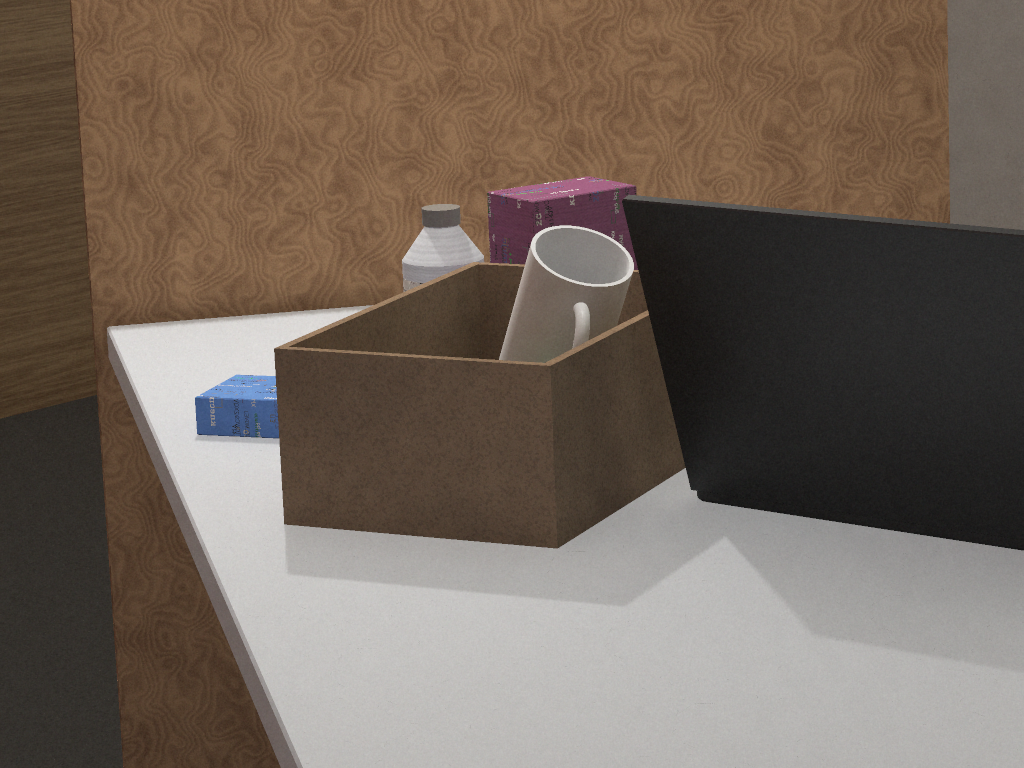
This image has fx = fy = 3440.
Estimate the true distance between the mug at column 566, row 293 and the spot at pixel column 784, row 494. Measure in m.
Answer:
0.21
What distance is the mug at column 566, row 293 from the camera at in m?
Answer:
2.34
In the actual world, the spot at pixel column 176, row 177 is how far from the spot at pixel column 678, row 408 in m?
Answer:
0.80
